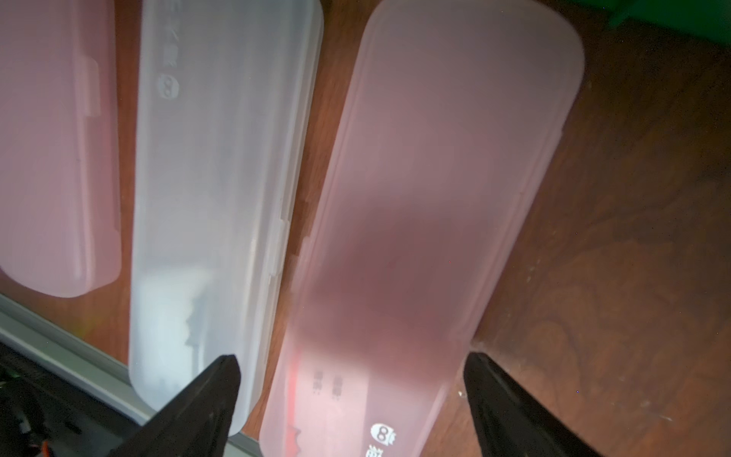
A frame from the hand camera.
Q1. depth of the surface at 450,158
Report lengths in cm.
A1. 10.0 cm.

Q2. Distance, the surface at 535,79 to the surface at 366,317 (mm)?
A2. 108 mm

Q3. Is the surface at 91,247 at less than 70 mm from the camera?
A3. no

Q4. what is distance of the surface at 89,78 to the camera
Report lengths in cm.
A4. It's roughly 13.2 cm from the lens.

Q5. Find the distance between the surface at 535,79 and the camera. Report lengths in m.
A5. Approximately 0.093 m.

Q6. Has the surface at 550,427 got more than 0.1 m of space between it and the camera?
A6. no

